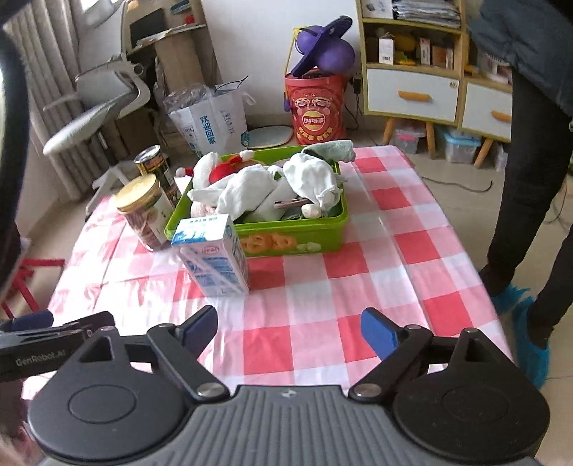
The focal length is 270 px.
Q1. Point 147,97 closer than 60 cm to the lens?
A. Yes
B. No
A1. B. No

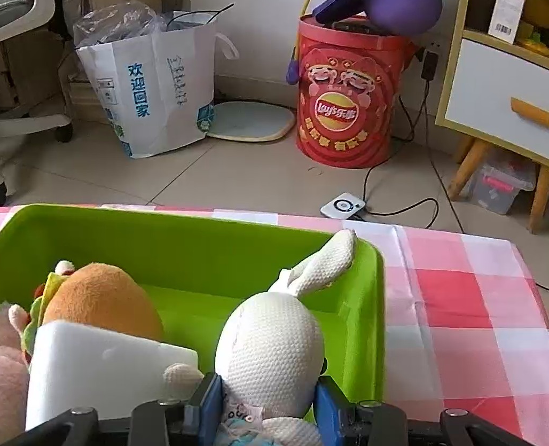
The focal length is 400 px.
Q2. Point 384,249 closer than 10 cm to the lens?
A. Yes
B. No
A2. B. No

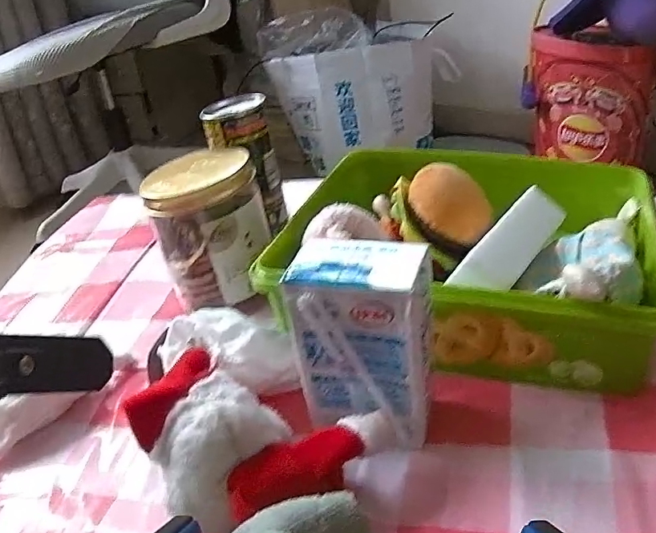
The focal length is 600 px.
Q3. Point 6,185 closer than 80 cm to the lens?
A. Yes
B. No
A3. B. No

